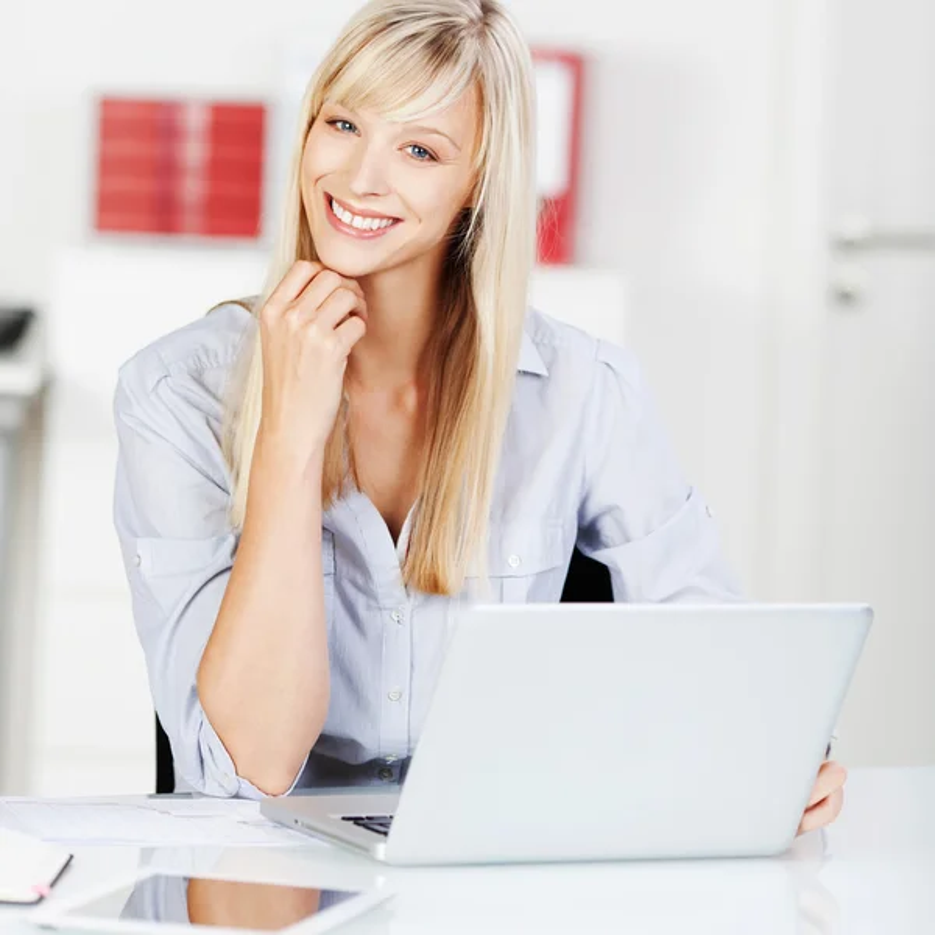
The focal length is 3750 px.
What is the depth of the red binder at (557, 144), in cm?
588.3
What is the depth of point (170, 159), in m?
5.703
